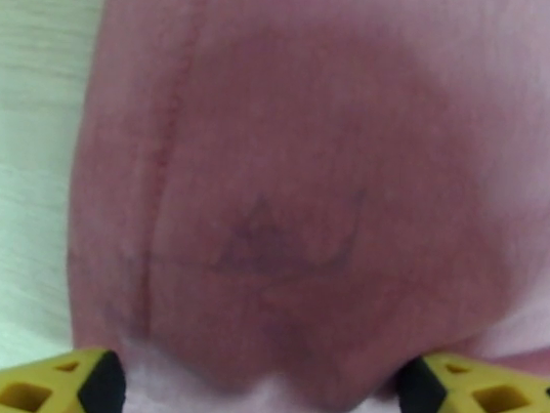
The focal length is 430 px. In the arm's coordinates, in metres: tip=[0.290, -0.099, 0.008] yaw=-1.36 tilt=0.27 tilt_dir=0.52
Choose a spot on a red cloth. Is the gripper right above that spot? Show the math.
Red cloth: at (369, 147)
Spot straight below the gripper: (266, 372)
Error right in the image ≈ 0.018 m
Error up in the image ≈ 0.052 m
Image right, in the arm's axes = (cos(yaw), sin(yaw)) = (cos(-1.36), sin(-1.36)) = (0.209, -0.978)
Image up, in the arm's axes = (-sin(yaw), cos(yaw)) = (0.978, 0.209)
Move = error right · image right + error up · image up = 0.018 · (0.209, -0.978) + 0.052 · (0.978, 0.209) = (0.055, -0.007) m
New position = tip + move = (0.290, -0.099) + (0.055, -0.007) = (0.345, -0.106) m
Distance to move = √(0.055² + (-0.007)²) = 0.055 m
Lined up (within 0.02 m)? 0.055 ≥ 0.02, so no
